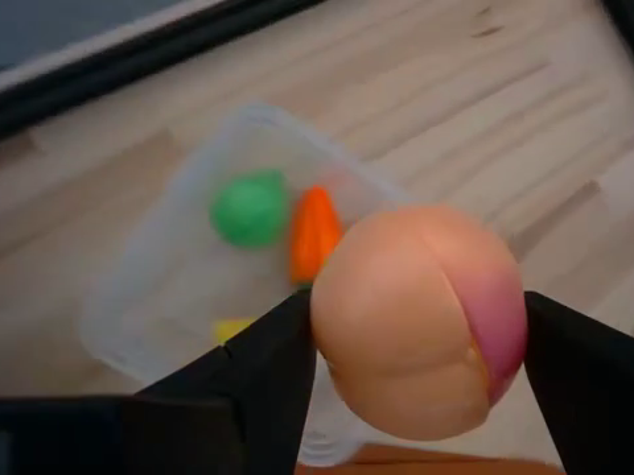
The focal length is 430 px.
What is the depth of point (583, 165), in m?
0.403
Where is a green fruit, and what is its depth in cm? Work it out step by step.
Pixel: (248, 211)
Opposite edges: (210, 219), (288, 203)
Size in pixels = sqrt((288 - 210)^2 + (219 - 203)^2) = 80 px
Physical size ≈ 4.8 cm
Depth = focal length * physical size / size in pixels = 430 * 4.8 / 80 = 25.8 cm
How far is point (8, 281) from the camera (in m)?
0.264
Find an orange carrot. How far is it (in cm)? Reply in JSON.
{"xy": [316, 231], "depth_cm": 27.8}
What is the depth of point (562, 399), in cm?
8.3
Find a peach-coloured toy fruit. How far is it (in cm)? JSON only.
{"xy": [419, 310], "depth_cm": 8.2}
